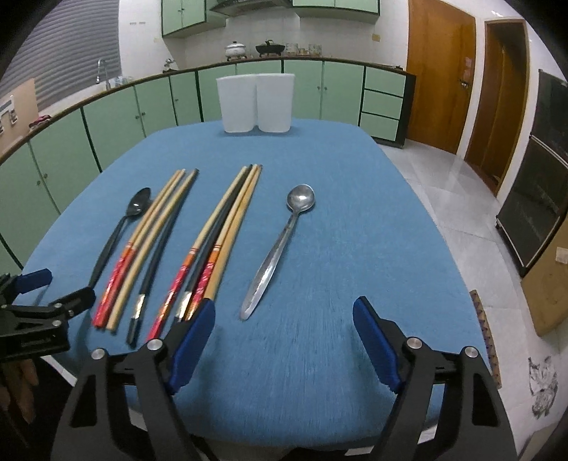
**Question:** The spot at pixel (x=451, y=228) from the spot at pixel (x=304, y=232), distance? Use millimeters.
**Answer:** 1213 mm.

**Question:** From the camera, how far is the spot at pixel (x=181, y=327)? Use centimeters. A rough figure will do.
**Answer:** 8 cm.

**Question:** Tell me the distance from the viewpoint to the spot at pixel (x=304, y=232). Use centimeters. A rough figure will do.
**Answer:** 19 cm.

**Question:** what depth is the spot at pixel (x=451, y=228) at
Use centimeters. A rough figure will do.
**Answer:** 97 cm.

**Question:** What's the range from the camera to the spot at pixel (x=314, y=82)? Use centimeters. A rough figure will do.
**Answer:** 156 cm.

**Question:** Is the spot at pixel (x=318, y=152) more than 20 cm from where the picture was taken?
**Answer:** Yes.

